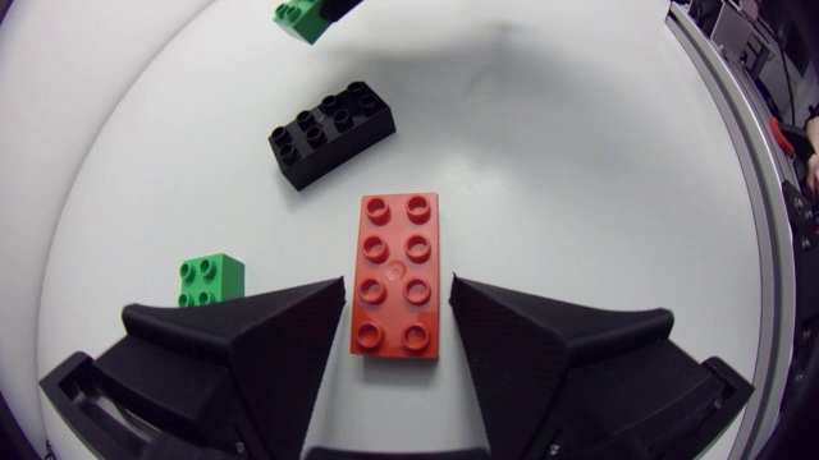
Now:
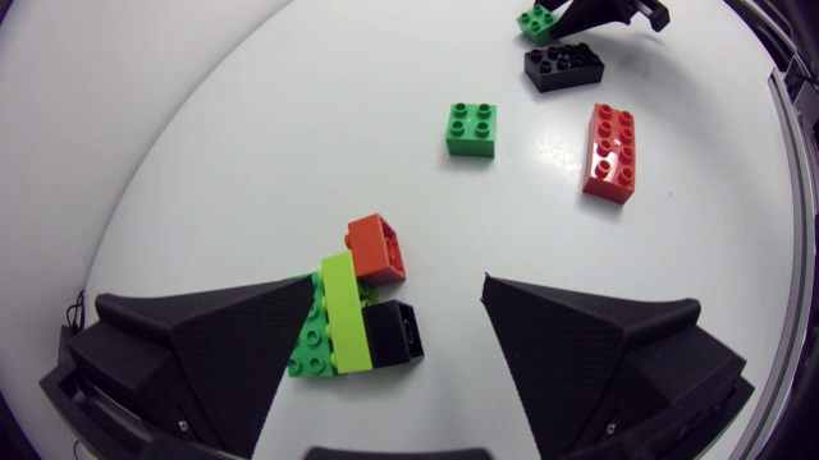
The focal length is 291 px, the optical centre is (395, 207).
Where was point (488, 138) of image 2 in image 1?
hidden
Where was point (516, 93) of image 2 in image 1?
[269, 203]
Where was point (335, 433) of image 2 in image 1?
out of view
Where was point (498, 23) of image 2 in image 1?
[268, 85]
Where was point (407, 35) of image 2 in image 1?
[179, 138]
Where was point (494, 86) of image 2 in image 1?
[245, 198]
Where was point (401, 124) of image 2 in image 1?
[165, 281]
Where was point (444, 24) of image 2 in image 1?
[213, 110]
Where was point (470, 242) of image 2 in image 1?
hidden
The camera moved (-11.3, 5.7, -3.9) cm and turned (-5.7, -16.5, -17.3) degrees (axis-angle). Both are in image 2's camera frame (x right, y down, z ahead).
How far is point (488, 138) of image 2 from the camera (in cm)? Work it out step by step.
In image 1: hidden, so can't triangulate
Depth by eye ≈ 16.9 cm
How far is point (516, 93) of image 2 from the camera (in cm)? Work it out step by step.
In image 1: (269, 203)
Lens distortion: too large to triangulate
Depth by eye ≈ 20.1 cm
